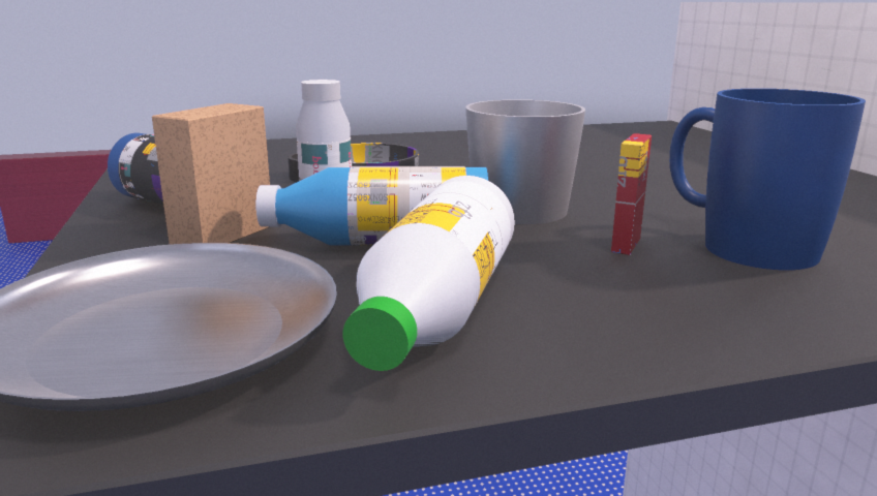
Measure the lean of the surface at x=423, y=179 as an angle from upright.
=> roughly 59 degrees
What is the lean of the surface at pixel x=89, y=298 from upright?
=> roughly 72 degrees
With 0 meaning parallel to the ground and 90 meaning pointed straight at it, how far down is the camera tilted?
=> roughly 20 degrees
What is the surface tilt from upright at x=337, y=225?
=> roughly 13 degrees
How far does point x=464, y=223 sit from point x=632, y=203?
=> roughly 6 in
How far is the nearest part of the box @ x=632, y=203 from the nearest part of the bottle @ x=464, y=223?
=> roughly 3 in
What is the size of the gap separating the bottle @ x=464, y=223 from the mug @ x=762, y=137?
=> roughly 6 in
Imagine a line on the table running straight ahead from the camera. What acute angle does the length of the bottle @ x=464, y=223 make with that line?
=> roughly 15 degrees
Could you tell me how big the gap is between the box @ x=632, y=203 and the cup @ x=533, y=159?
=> roughly 2 in
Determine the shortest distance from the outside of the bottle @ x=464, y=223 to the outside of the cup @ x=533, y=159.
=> roughly 4 in
